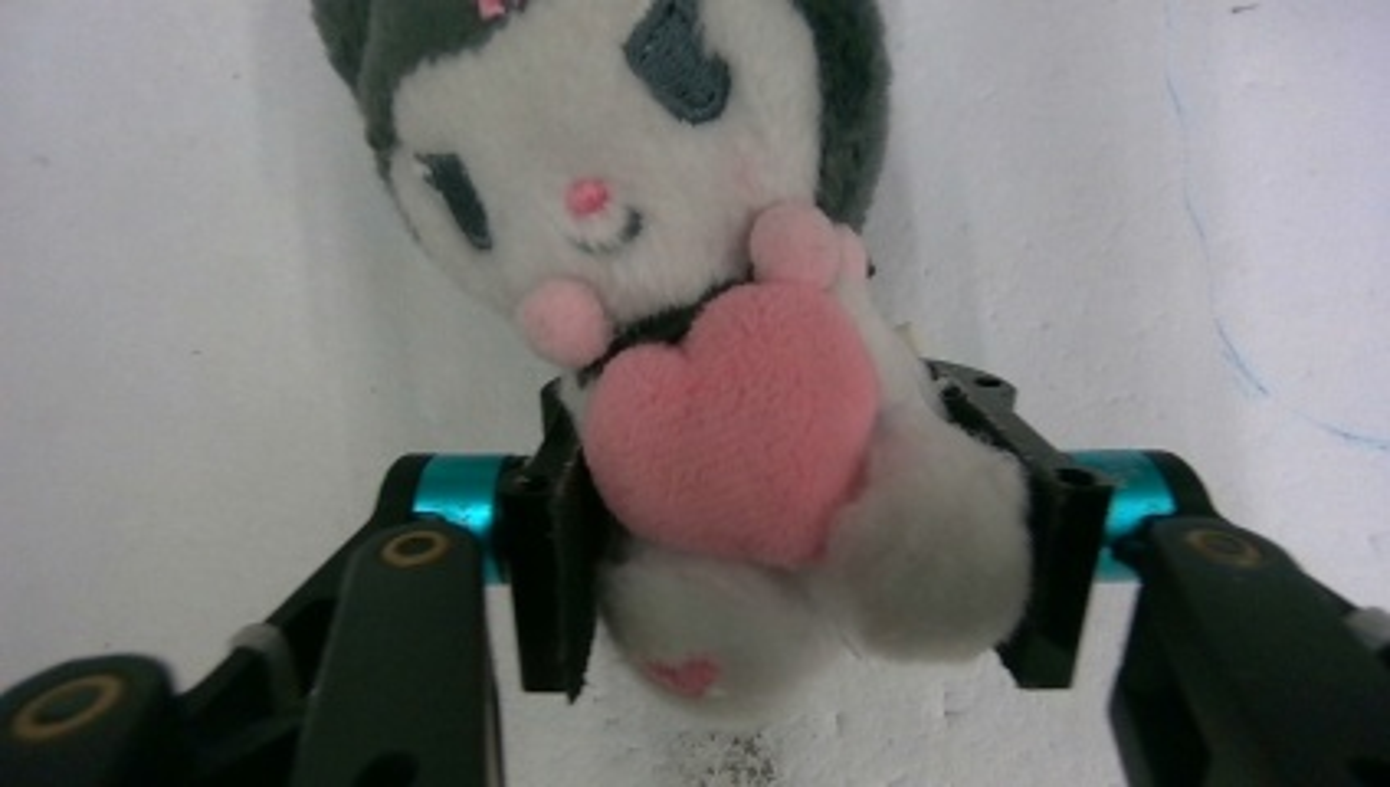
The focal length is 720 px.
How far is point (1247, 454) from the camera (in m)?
0.115
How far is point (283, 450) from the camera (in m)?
0.119
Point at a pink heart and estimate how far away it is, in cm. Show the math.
Pixel: (732, 418)
Opposite edges: (697, 549), (763, 282)
Size in the image = √((763 - 697)² + (549 - 282)²) = 275 px
Real size ≈ 2.6 cm
Distance = focal length · real size / size in the image = 720 · 2.6 / 275 = 6.8 cm
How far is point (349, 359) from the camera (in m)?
0.118
